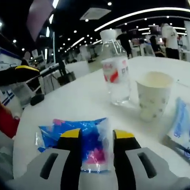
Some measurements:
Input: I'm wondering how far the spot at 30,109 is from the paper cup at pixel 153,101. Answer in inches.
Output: approximately 18.3in
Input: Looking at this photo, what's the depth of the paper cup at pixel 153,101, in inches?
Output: approximately 4.0in
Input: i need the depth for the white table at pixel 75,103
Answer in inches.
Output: approximately 10.6in
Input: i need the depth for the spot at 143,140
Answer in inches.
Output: approximately 4.0in
